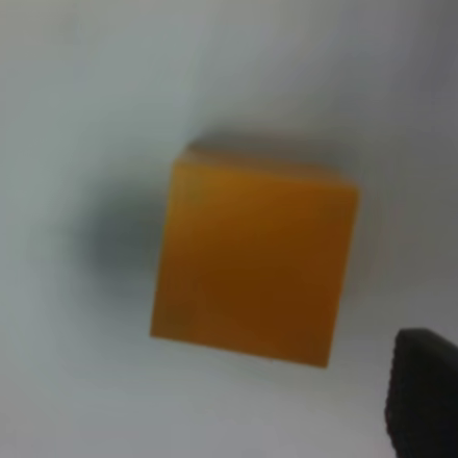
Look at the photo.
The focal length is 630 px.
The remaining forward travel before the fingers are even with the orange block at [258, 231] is 0.020 metres.
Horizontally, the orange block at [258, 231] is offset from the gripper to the right.
